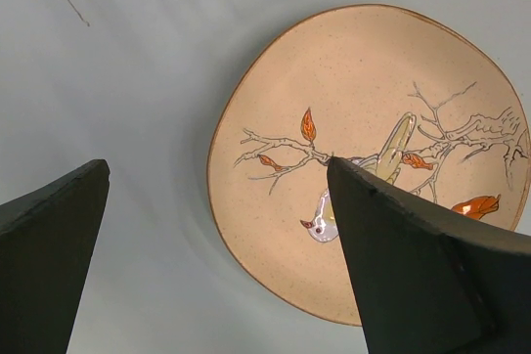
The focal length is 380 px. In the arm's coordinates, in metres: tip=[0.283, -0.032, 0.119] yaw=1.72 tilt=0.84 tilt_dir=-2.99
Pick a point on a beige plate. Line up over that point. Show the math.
Beige plate: at (373, 85)
Going straight down, the gripper lands at: (218, 146)
Error right in the image ~ 0.102 m
Error up in the image ~ 0.038 m
Image right, in the arm's axes = (cos(yaw), sin(yaw)) = (cos(1.72), sin(1.72)) = (-0.149, 0.989)
Image up, in the arm's axes = (-sin(yaw), cos(yaw)) = (-0.989, -0.149)
Move = error right * image right + error up * image up = 0.102 * (-0.149, 0.989) + 0.038 * (-0.989, -0.149) = (-0.053, 0.095) m
Target = tip + move = (0.283, -0.032) + (-0.053, 0.095) = (0.230, 0.063) m
Length of the move = sqrt((-0.053)**2 + 0.095**2) = 0.109 m
Already lined up (within 0.02 m)? 0.109 >= 0.02, so no
